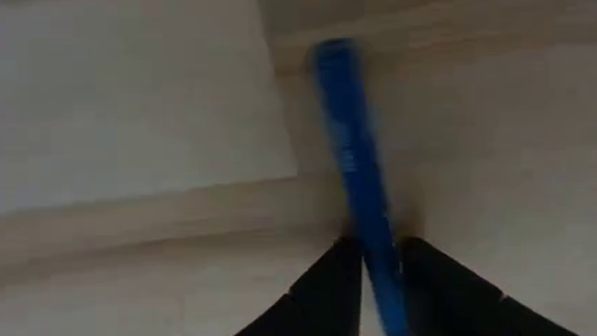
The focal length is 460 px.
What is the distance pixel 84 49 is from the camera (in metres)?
0.09

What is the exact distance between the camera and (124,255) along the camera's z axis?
4.67 inches

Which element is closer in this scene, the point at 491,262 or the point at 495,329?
the point at 495,329

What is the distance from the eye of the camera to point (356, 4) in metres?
0.08

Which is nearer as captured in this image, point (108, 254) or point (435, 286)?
point (435, 286)

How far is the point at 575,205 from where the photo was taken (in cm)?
9.9

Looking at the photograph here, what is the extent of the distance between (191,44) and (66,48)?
0.078 ft

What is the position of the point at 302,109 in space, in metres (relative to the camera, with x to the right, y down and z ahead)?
(0.001, -0.012, 0.092)

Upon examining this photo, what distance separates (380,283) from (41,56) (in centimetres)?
8.6

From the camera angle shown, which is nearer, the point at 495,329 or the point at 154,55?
the point at 495,329

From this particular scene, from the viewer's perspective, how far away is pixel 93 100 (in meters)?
0.10

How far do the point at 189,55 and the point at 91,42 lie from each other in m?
0.02

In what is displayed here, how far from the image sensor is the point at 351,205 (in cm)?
10.0

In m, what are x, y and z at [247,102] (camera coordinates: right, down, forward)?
(-0.010, -0.013, 0.093)

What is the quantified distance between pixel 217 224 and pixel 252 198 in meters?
0.01

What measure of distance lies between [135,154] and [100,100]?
0.01 metres

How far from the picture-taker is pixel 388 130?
9.3cm

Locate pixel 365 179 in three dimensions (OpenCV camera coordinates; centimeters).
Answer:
(1.4, 0.3, 9.5)

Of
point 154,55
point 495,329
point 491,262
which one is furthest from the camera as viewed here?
point 491,262

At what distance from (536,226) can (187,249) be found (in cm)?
8.6

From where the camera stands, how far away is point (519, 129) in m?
0.09

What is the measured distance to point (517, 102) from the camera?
3.44 inches

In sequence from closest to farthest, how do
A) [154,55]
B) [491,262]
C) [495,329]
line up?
1. [495,329]
2. [154,55]
3. [491,262]
